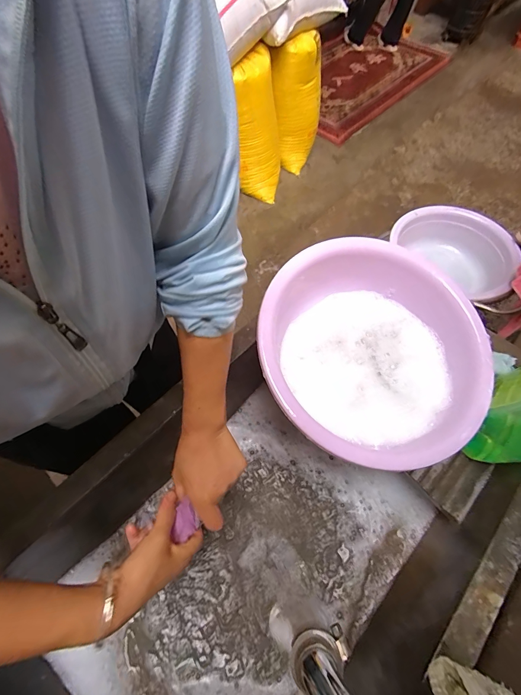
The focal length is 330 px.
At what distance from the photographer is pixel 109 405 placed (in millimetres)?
451

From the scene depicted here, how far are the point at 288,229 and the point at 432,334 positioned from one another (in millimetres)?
1463

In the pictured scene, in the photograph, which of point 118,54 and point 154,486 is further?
point 154,486

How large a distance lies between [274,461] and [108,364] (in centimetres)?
45.8

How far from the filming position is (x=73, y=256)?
206 mm

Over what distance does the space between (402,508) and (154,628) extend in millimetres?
464

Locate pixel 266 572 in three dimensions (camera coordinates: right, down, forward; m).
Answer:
(0.011, 0.388, 0.575)

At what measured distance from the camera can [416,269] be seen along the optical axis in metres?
0.553

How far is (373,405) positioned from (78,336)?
1.376 feet

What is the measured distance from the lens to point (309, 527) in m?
0.607

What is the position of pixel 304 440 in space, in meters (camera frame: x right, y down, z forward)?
(0.089, 0.186, 0.670)

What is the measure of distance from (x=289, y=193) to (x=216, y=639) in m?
1.988

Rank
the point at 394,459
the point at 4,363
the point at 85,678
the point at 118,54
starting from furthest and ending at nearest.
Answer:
the point at 85,678, the point at 394,459, the point at 4,363, the point at 118,54

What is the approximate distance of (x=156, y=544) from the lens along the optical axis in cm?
36.2

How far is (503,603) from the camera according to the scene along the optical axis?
0.394m

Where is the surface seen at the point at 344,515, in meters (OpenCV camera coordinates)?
(0.155, 0.310, 0.614)

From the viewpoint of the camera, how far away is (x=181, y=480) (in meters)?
0.395

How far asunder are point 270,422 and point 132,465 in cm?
28.1

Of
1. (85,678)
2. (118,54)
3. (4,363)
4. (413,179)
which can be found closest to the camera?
(118,54)

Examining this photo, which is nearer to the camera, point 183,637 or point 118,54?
point 118,54

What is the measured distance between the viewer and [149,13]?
0.163 meters

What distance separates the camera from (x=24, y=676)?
1.466 feet

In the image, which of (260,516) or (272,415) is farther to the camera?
(272,415)
